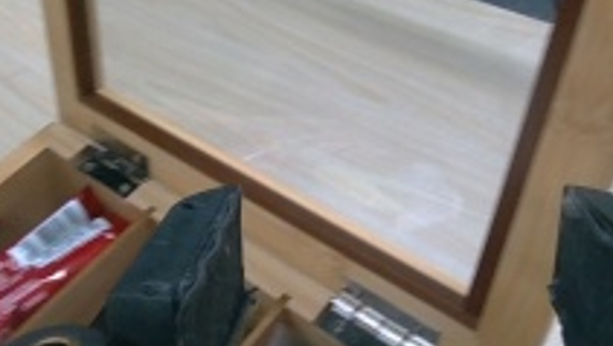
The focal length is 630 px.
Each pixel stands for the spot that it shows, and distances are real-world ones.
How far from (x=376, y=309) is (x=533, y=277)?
59mm

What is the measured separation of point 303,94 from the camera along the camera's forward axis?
247mm

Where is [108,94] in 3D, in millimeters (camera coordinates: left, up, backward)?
(83, 33, -275)

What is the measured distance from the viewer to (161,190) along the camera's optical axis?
25.6 centimetres

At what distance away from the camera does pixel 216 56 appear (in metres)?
0.270

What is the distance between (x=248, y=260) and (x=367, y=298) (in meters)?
0.047

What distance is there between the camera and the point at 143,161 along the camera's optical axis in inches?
10.30

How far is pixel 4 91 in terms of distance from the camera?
43.6 cm

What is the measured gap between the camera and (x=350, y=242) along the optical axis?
0.682ft

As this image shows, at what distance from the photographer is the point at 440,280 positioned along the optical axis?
0.632 ft

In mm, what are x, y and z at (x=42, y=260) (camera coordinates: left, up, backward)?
(104, -35, -256)

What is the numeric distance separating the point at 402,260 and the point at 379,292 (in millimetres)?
13

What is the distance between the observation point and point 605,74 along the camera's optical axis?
131 mm

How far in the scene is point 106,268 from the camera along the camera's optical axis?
0.792 feet

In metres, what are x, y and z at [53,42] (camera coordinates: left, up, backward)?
(0.105, 0.055, -0.272)

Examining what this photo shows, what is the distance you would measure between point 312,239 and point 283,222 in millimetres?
13

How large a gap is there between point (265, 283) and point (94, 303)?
0.071 metres

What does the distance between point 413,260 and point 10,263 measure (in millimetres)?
161
